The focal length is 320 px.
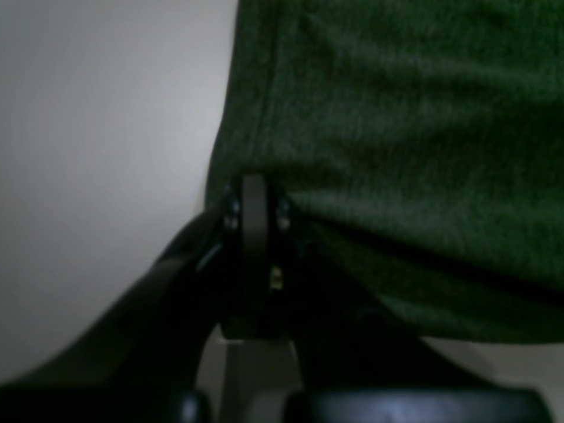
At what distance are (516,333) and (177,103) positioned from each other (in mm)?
150

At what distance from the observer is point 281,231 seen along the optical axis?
9.0 cm

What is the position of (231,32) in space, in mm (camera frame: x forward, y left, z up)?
(127, 21, 72)

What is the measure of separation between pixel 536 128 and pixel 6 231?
0.680 ft

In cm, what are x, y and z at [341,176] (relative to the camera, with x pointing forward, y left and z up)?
(12.1, -2.1, 1.3)

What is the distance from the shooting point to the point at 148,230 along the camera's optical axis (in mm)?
119

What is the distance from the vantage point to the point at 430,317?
11.7 cm

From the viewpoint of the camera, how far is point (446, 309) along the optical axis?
4.65 inches

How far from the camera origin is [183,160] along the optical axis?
0.402ft

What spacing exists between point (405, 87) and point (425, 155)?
0.027 m

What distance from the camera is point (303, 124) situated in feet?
0.401

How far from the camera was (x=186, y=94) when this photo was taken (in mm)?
125

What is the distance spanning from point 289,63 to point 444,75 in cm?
5.7

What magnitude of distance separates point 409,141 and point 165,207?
0.095 metres

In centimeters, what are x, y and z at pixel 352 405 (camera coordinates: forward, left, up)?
(3.9, -0.8, -2.3)

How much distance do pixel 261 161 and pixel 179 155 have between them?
0.033 m

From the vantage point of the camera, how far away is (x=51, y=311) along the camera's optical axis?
0.116 m

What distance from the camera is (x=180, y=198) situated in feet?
0.396
